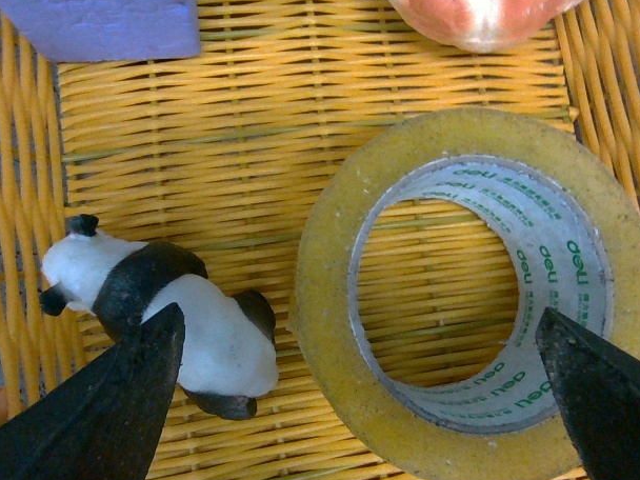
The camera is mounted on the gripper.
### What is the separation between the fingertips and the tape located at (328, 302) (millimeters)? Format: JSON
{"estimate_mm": 15}

